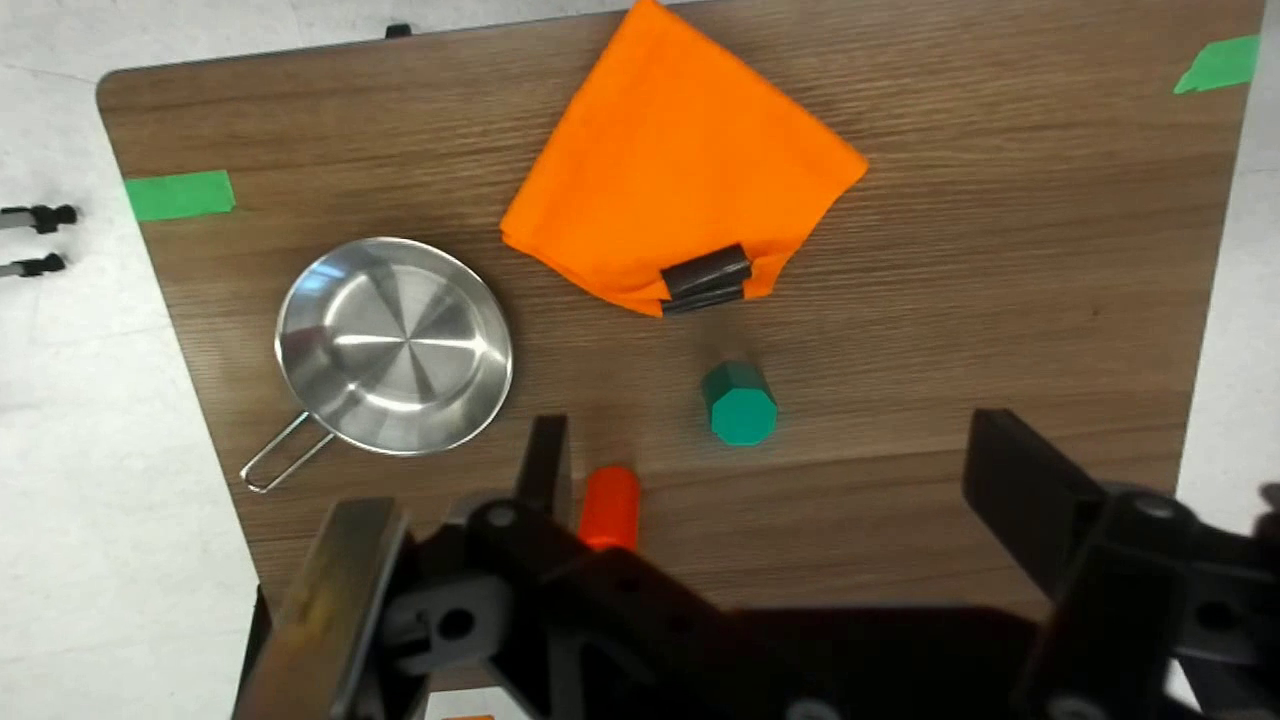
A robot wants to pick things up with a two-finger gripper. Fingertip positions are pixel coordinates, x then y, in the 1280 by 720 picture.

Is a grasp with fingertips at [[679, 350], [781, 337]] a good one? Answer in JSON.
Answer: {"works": false, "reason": "misses"}

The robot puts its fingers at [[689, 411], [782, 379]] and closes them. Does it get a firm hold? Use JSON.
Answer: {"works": true}

